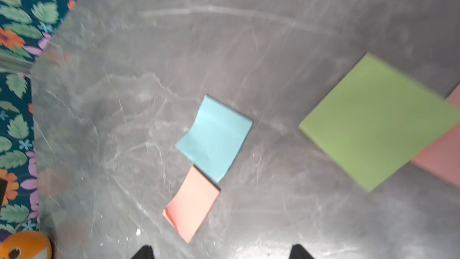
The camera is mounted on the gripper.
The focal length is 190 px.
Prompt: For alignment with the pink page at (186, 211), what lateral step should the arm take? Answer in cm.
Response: Left by 4.1 cm.

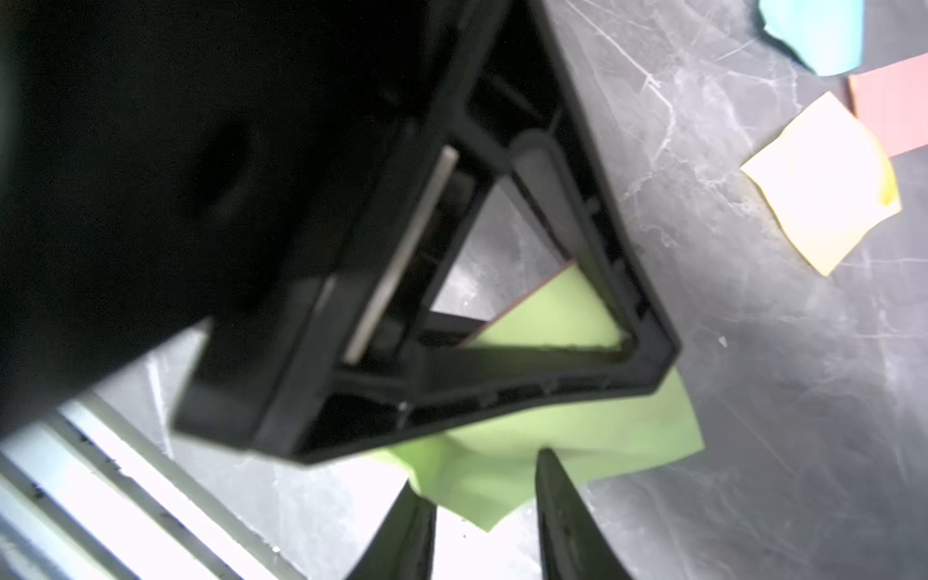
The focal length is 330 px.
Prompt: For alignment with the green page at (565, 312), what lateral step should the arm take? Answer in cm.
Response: Right by 1.9 cm.

